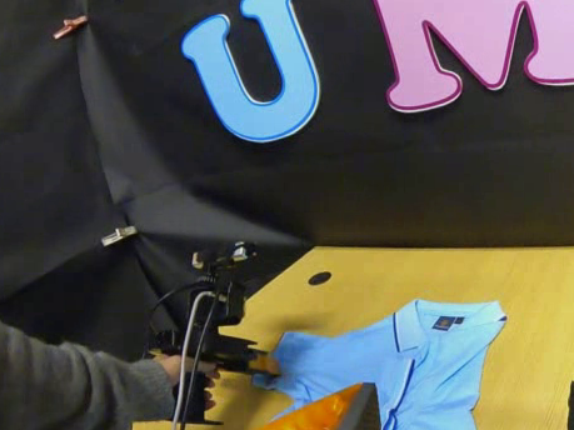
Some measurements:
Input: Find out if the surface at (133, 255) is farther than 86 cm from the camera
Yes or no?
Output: Yes.
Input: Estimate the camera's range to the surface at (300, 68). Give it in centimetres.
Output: About 63 cm from the camera.
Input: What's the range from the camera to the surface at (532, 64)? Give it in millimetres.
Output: 407 mm.
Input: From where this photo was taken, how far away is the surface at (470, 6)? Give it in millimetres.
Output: Approximately 419 mm.
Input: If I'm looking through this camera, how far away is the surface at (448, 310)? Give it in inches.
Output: Looks like 21 in.
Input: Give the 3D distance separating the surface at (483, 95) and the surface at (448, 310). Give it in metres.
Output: Close to 0.35 m.
